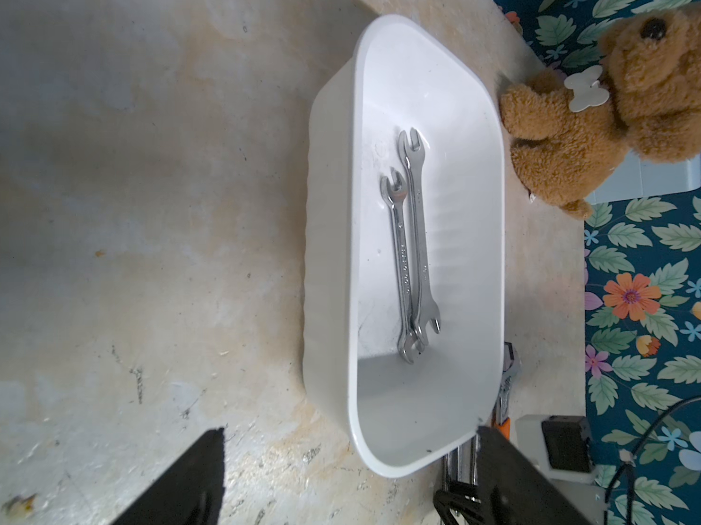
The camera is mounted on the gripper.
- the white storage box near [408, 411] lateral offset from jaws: 1.3 inches to the right
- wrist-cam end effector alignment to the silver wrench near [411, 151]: 1.6 inches to the right; 1.8 inches up
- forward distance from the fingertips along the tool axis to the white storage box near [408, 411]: 3.8 inches
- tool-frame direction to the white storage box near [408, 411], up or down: down
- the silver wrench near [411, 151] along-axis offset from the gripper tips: 8.5 inches
